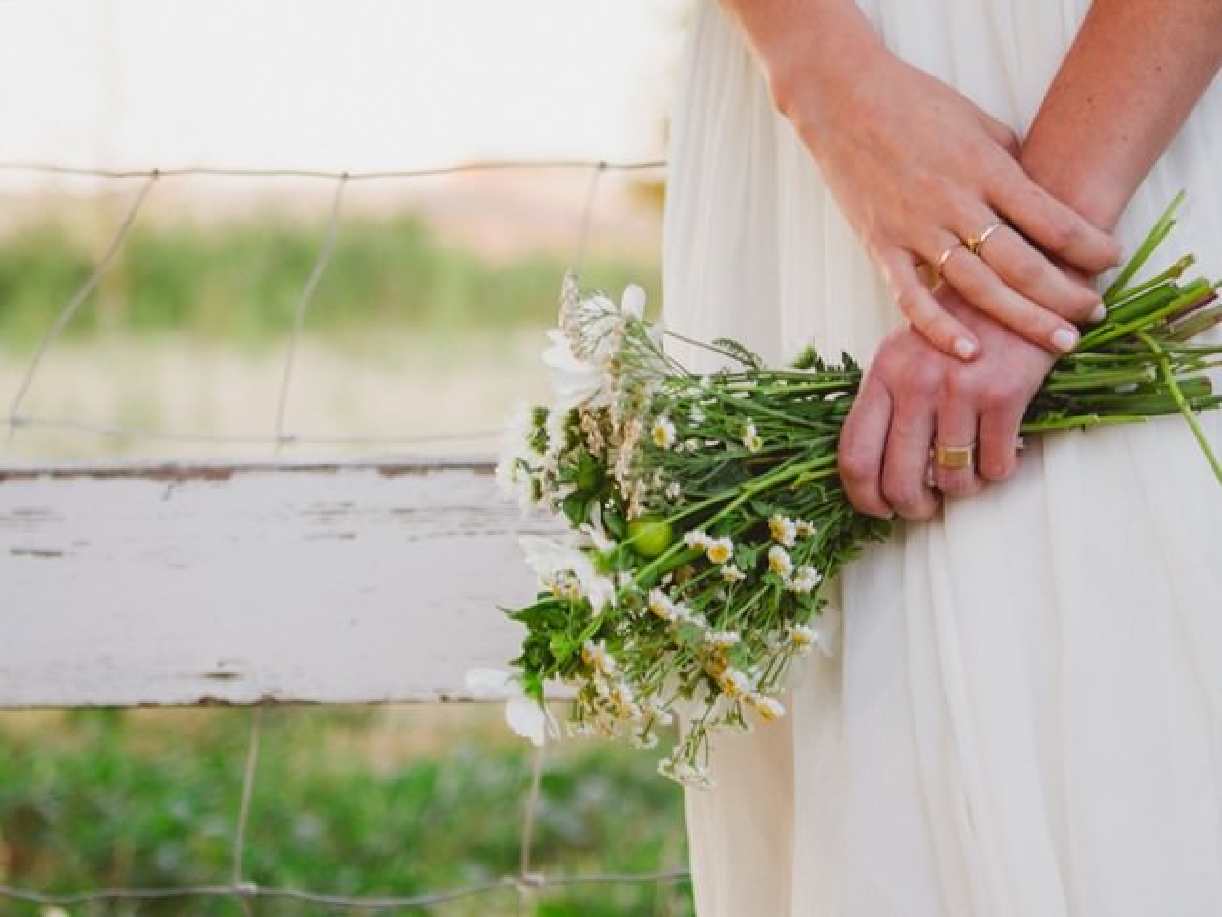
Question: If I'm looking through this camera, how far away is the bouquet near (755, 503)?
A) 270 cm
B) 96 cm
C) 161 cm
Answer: B

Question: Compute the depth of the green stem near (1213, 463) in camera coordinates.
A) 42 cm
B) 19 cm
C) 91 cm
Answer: C

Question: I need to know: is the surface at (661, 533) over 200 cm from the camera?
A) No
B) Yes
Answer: A

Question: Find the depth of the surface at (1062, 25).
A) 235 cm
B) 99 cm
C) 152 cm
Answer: B

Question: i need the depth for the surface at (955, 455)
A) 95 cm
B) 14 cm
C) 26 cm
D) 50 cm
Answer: A

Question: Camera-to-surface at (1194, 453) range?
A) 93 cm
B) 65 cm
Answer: A

